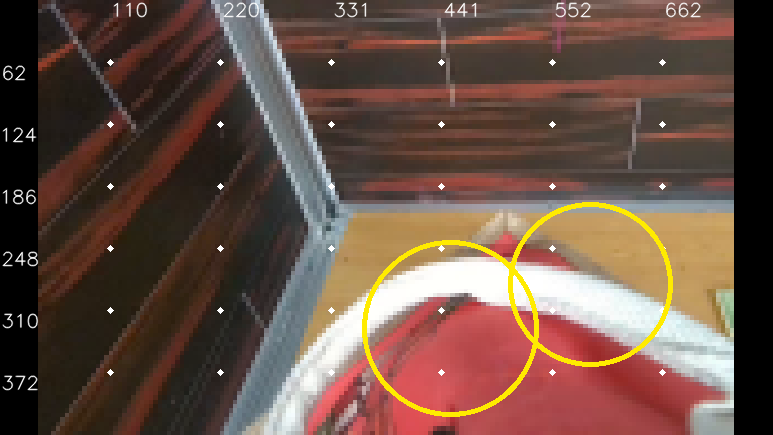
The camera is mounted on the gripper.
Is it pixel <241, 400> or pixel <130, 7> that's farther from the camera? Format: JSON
{"answer": "pixel <241, 400>"}
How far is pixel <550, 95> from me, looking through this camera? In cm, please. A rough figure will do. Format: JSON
{"answer_cm": 52}
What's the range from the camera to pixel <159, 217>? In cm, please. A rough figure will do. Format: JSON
{"answer_cm": 49}
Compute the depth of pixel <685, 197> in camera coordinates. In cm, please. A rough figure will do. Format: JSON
{"answer_cm": 57}
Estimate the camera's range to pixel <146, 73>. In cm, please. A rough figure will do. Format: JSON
{"answer_cm": 46}
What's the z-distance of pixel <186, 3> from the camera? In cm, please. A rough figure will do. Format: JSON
{"answer_cm": 50}
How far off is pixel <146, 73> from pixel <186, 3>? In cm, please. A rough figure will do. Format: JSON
{"answer_cm": 9}
